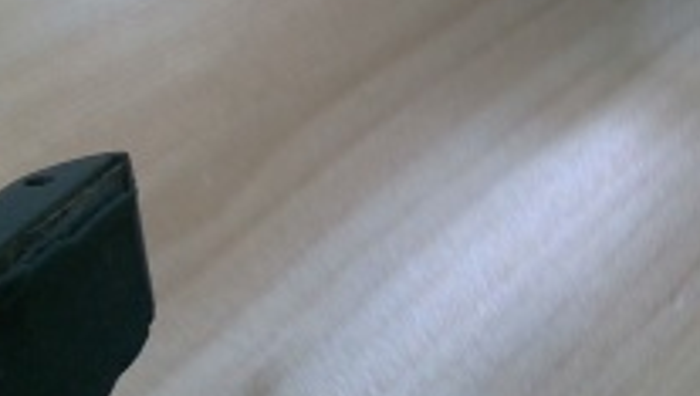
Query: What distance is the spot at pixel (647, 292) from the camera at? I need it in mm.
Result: The spot at pixel (647, 292) sits about 130 millimeters away.
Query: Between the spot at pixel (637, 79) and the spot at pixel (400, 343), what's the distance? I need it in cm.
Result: About 7.8 centimeters.
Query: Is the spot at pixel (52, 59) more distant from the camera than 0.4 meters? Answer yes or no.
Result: no
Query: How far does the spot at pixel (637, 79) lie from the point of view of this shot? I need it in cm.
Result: Roughly 15.3 centimeters.
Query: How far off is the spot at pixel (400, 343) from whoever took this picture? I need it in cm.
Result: I'd say 13.1 centimeters.
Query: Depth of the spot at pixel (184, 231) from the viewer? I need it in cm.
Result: Roughly 14.6 centimeters from the viewpoint.
